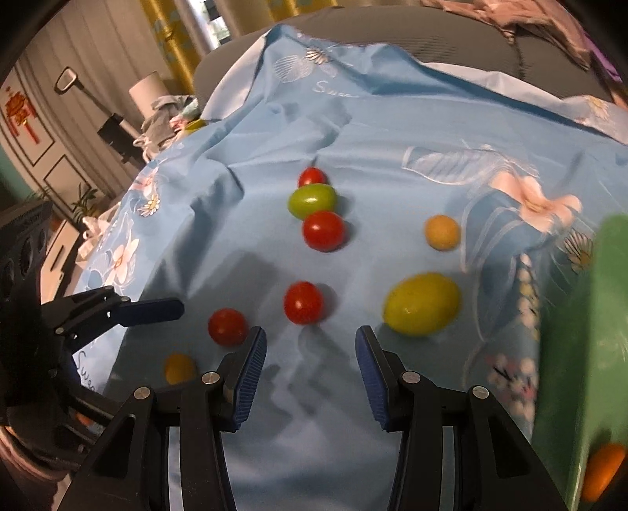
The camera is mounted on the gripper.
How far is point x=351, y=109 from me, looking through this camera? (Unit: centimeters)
About 30.8 cm.
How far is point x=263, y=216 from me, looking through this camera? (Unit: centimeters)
About 22.5 cm.
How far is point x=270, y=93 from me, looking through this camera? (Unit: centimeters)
About 35.9 cm.
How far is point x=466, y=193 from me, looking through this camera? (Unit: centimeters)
About 16.1 cm.
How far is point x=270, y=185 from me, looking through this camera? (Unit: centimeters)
About 24.0 cm.
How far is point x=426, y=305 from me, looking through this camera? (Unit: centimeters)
About 11.5 cm.
